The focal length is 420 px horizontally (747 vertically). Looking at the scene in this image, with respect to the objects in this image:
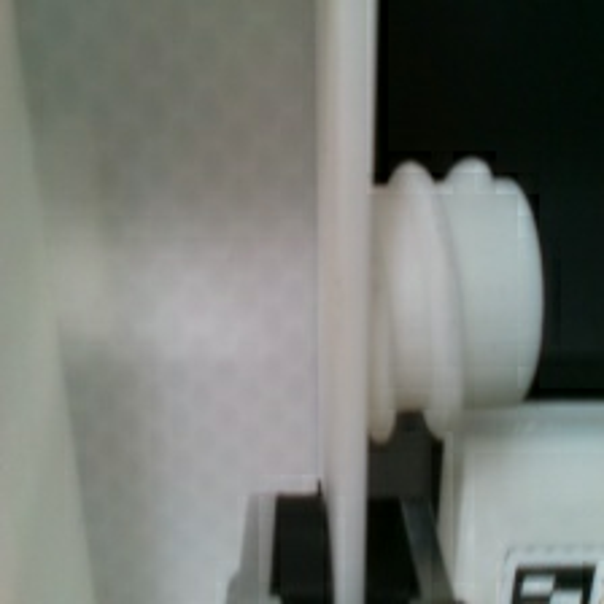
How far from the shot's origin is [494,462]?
0.111 meters

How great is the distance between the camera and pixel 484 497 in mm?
112

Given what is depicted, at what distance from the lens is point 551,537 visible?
0.379 ft

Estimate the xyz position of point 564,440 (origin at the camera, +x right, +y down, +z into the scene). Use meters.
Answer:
(0.067, 0.021, 0.110)

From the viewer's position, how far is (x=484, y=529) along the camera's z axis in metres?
0.114

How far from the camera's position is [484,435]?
0.109 metres

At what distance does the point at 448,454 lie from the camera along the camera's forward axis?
110mm

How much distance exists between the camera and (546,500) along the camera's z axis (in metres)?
0.113

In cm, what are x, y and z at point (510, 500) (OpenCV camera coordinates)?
(5.4, 3.0, 11.3)

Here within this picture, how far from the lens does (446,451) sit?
0.361ft

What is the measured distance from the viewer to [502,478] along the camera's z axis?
0.366 feet
